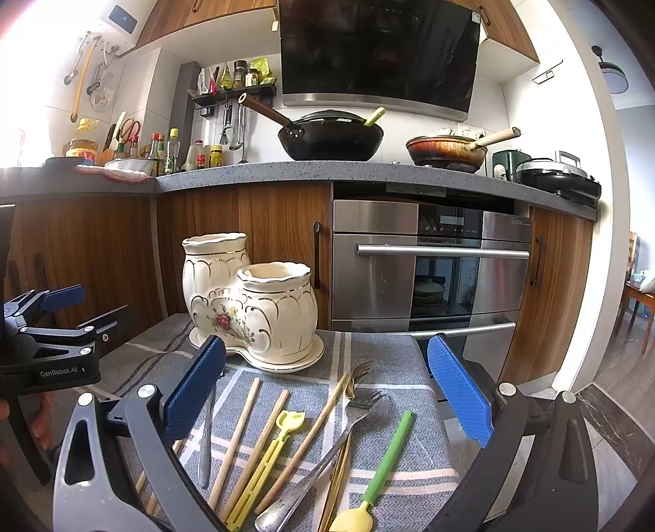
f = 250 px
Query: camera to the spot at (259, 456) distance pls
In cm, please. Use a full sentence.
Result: The spot at (259, 456) lies at roughly 15.5 cm from the camera.
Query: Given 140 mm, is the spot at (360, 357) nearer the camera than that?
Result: No
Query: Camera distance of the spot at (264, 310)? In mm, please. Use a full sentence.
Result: The camera sees the spot at (264, 310) at a depth of 238 mm.
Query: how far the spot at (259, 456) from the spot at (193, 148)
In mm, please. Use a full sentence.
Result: The Euclidean distance from the spot at (259, 456) to the spot at (193, 148) measures 1178 mm.
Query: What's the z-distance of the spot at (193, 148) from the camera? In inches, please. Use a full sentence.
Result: In camera coordinates, the spot at (193, 148) has a depth of 36.9 in.
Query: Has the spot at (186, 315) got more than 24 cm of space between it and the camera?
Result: Yes
